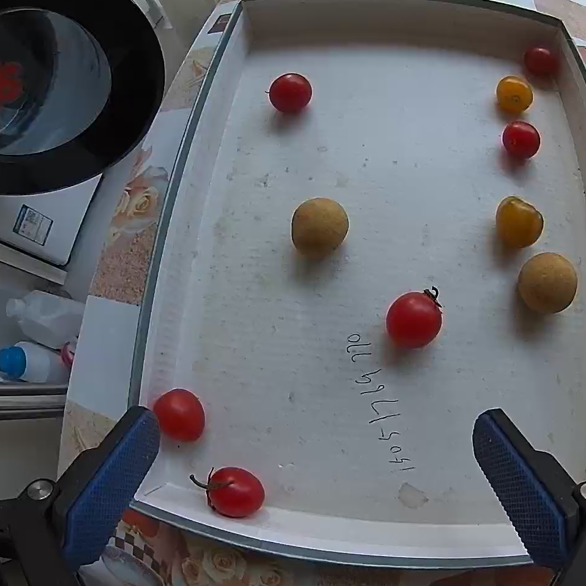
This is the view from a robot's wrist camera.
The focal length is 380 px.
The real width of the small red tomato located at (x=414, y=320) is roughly 22 millimeters.
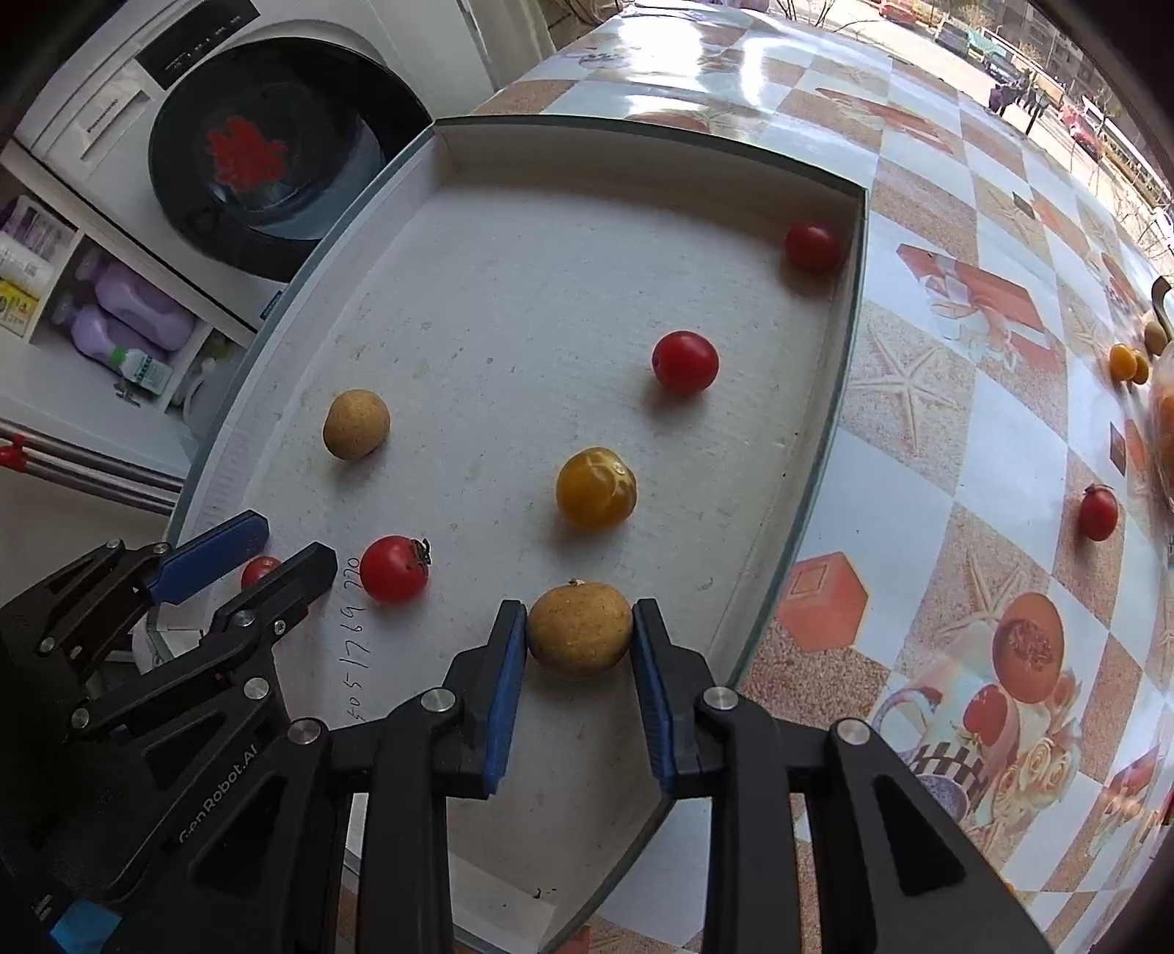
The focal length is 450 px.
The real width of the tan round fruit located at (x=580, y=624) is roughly 27 millimeters.
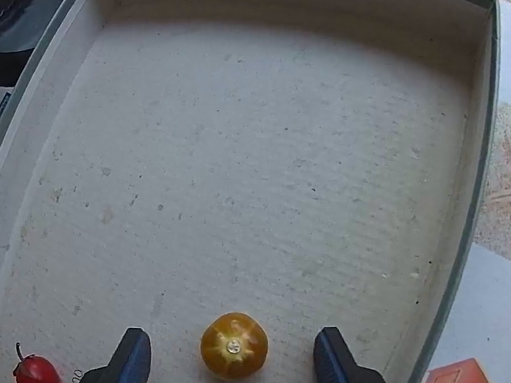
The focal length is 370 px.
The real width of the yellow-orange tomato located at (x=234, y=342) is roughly 22 millimeters.
